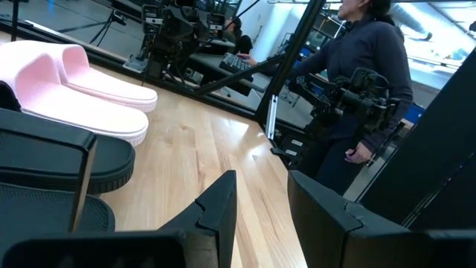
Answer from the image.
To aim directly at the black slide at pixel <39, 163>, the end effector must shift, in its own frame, down.
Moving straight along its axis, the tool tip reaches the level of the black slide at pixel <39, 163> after 8 cm.
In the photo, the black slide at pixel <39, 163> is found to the left of the gripper.
